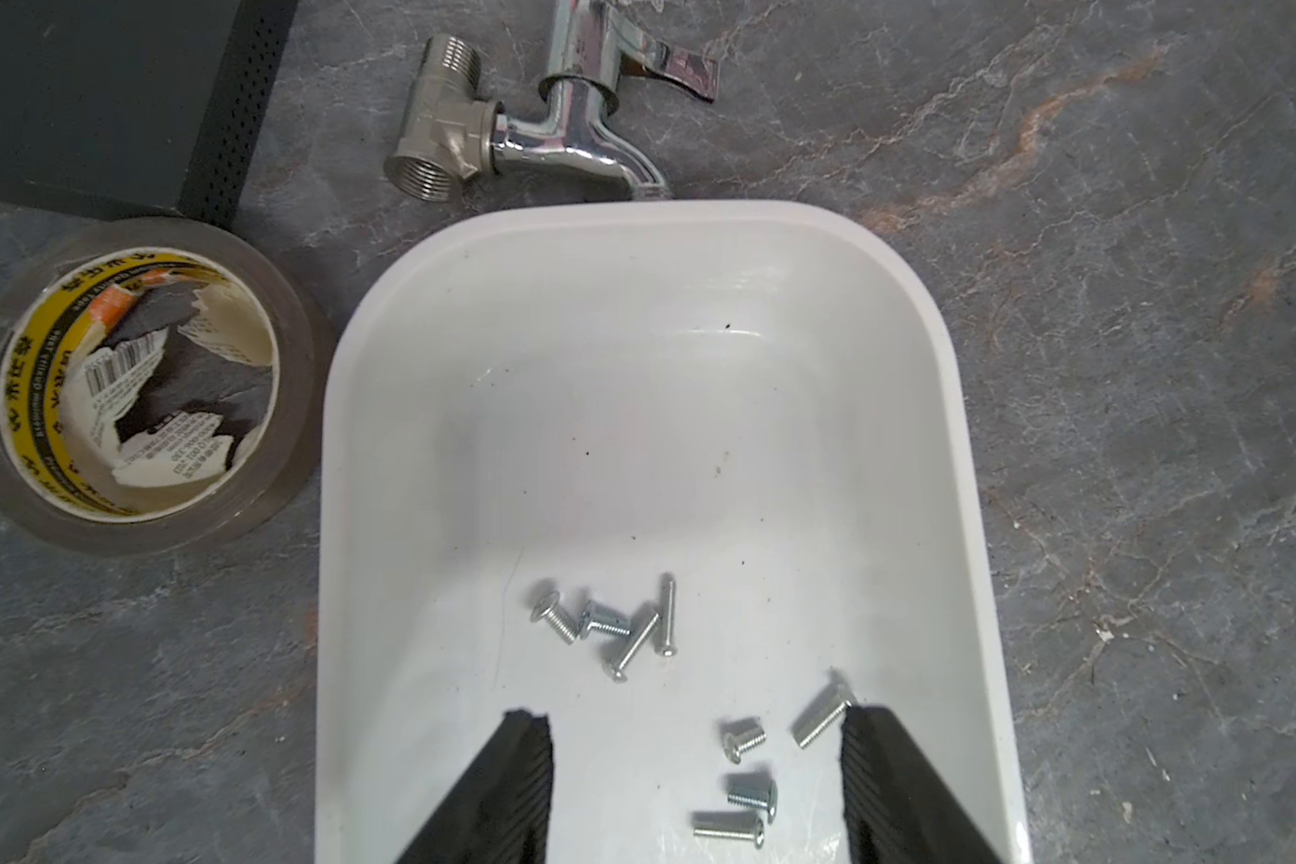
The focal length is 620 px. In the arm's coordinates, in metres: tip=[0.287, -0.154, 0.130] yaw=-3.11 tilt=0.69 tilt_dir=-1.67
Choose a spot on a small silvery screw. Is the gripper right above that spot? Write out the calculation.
Small silvery screw: pixel (724, 826)
Where the gripper would land: (651, 636)
Gap right in the image ≈ 0.024 m
Gap up in the image ≈ -0.055 m
Image right, in the arm's axes = (cos(yaw), sin(yaw)) = (cos(-3.11), sin(-3.11)) = (-1.000, -0.032)
Image up, in the arm's axes = (-sin(yaw), cos(yaw)) = (0.032, -1.000)
Move = gap right × image right + gap up × image up = 0.024 × (-1.000, -0.032) + (-0.055) × (0.032, -1.000) = (-0.026, 0.054) m
Target = tip + move = (0.287, -0.154) + (-0.026, 0.054) = (0.261, -0.100) m
Distance to move = √((-0.026)² + 0.054²) = 0.060 m
Lined up (within 0.02 m)? 0.060 ≥ 0.02, so no
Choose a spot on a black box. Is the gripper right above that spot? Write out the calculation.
Black box: pixel (36, 38)
Where the gripper would land: (651, 636)
Gap right in the image ≈ -0.201 m
Gap up in the image ≈ 0.177 m
Image right, in the arm's axes = (cos(yaw), sin(yaw)) = (cos(-3.11), sin(-3.11)) = (-1.000, -0.032)
Image up, in the arm's axes = (-sin(yaw), cos(yaw)) = (0.032, -1.000)
Move = gap right × image right + gap up × image up = -0.201 × (-1.000, -0.032) + 0.177 × (0.032, -1.000) = (0.207, -0.171) m
Target = tip + move = (0.287, -0.154) + (0.207, -0.171) = (0.494, -0.325) m
Distance to move = √(0.207² + (-0.171)²) = 0.268 m
Lined up (within 0.02 m)? 0.268 ≥ 0.02, so no
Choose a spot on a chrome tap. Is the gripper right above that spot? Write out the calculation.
Chrome tap: pixel (465, 140)
Where the gripper would land: (651, 636)
Gap right in the image ≈ -0.066 m
Gap up in the image ≈ 0.154 m
Image right, in the arm's axes = (cos(yaw), sin(yaw)) = (cos(-3.11), sin(-3.11)) = (-1.000, -0.032)
Image up, in the arm's axes = (-sin(yaw), cos(yaw)) = (0.032, -1.000)
Move = gap right × image right + gap up × image up = -0.066 × (-1.000, -0.032) + 0.154 × (0.032, -1.000) = (0.071, -0.152) m
Target = tip + move = (0.287, -0.154) + (0.071, -0.152) = (0.358, -0.306) m
Distance to move = √(0.071² + (-0.152)²) = 0.168 m
Lined up (within 0.02 m)? 0.168 ≥ 0.02, so no
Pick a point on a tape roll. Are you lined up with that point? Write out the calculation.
Tape roll: pixel (48, 480)
Where the gripper would land: (651, 636)
Gap right in the image ≈ -0.183 m
Gap up in the image ≈ 0.046 m
Image right, in the arm's axes = (cos(yaw), sin(yaw)) = (cos(-3.11), sin(-3.11)) = (-1.000, -0.032)
Image up, in the arm's axes = (-sin(yaw), cos(yaw)) = (0.032, -1.000)
Move = gap right × image right + gap up × image up = -0.183 × (-1.000, -0.032) + 0.046 × (0.032, -1.000) = (0.184, -0.040) m
Target = tip + move = (0.287, -0.154) + (0.184, -0.040) = (0.471, -0.194) m
Distance to move = √(0.184² + (-0.040)²) = 0.188 m
Lined up (within 0.02 m)? 0.188 ≥ 0.02, so no
